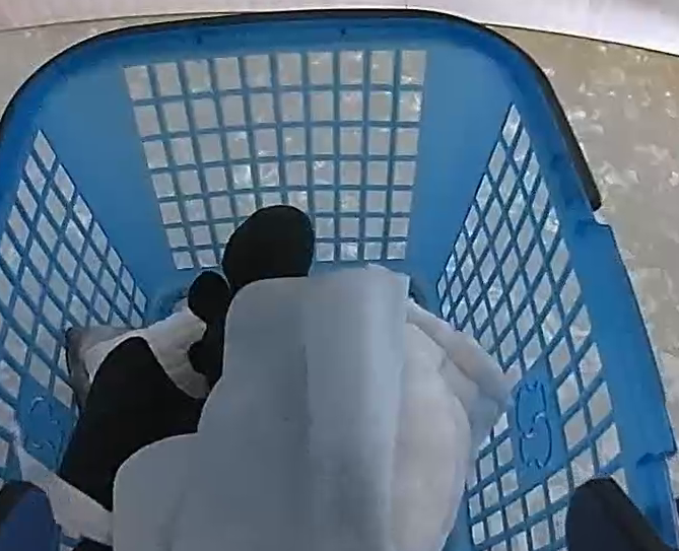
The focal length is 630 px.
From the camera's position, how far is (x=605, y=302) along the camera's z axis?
0.136m

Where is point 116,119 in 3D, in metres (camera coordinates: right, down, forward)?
(-0.077, -0.055, 0.203)

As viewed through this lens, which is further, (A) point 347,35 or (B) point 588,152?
(B) point 588,152

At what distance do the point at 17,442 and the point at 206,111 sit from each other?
133 mm

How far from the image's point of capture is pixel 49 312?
7.06 inches

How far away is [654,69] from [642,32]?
1.028 metres

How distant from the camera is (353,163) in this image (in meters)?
0.239

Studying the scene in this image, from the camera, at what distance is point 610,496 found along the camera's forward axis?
0.094 metres

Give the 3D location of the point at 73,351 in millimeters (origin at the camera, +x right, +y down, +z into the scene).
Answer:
(-87, 24, 190)

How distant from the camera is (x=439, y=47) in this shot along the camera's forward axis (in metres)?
0.195

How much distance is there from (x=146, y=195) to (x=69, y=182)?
38mm

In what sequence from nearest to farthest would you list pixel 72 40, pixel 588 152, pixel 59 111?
pixel 59 111
pixel 588 152
pixel 72 40

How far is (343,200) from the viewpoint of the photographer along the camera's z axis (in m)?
0.251

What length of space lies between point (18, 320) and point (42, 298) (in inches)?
0.62

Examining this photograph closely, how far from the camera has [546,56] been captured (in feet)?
1.317

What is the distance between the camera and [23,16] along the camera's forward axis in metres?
1.220

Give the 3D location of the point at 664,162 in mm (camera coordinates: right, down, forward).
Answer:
(202, -72, 347)

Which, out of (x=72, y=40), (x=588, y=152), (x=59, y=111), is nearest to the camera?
(x=59, y=111)

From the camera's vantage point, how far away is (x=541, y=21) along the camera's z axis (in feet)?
3.988

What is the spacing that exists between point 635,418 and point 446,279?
0.473ft

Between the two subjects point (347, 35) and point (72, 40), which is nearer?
point (347, 35)

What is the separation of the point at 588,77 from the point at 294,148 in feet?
0.858
